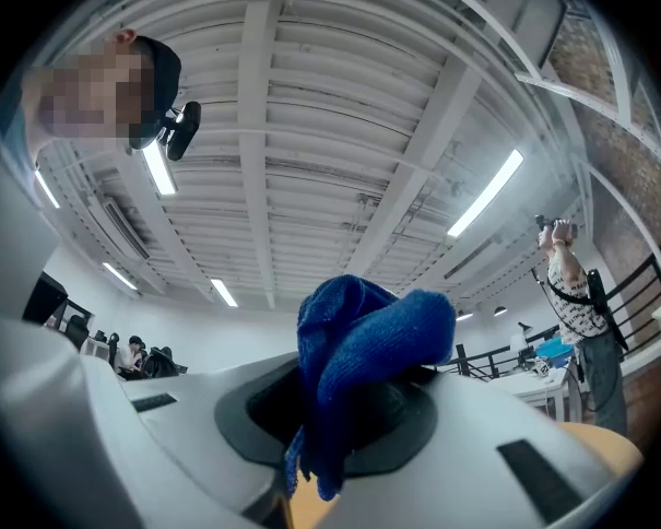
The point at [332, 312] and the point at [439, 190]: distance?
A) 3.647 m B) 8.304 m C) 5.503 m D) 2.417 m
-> D)
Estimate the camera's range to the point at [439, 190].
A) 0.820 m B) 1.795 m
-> B)
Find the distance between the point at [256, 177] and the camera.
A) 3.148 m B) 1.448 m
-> B)
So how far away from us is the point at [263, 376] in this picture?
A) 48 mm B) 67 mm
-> B)
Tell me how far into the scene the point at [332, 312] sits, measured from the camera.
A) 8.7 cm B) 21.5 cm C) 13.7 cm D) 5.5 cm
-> A)
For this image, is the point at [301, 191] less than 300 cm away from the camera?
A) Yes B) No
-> A)
